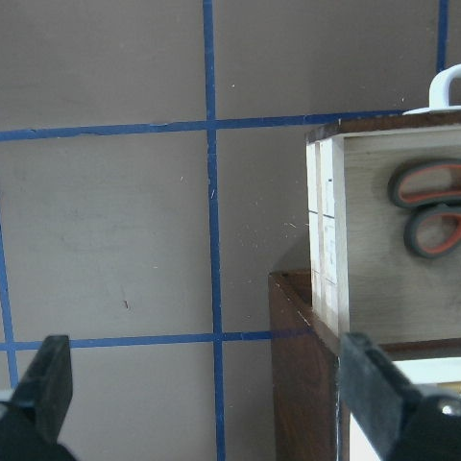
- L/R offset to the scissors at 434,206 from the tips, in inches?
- 7.5 in to the right.
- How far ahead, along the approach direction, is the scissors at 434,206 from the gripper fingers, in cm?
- 20.9 cm.
